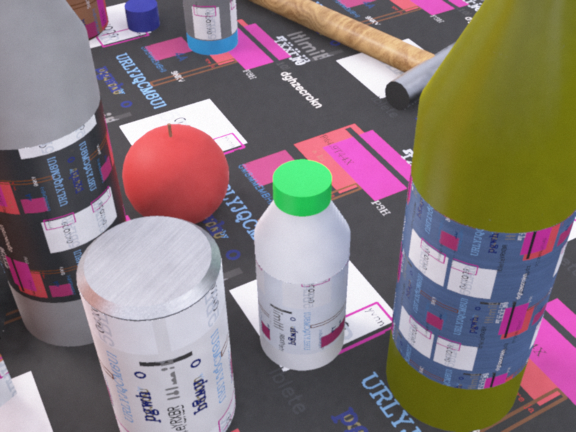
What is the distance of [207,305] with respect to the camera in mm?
338

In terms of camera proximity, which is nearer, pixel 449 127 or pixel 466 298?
pixel 449 127

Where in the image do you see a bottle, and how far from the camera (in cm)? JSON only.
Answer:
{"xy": [302, 268], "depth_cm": 38.8}

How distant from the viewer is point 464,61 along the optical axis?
0.293m

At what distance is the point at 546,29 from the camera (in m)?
0.273

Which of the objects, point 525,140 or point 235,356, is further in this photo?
point 235,356

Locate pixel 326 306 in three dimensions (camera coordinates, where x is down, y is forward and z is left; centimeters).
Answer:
(4.9, 41.3, -2.1)

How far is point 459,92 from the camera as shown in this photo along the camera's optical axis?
0.295 metres

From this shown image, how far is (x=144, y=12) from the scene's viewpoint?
740mm

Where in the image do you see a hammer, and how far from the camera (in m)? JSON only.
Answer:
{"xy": [368, 45], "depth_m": 0.696}

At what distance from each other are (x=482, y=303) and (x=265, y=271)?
11.8 cm

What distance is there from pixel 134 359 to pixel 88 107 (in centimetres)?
12.8

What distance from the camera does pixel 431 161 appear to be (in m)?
0.314

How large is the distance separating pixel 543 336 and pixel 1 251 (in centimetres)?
32.4

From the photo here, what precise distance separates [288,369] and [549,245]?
0.183 m

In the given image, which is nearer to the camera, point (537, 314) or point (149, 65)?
point (537, 314)

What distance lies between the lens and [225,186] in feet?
1.710

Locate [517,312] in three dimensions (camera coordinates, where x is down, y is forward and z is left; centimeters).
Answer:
(4.5, 35.0, -10.7)

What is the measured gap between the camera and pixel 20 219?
39.1cm
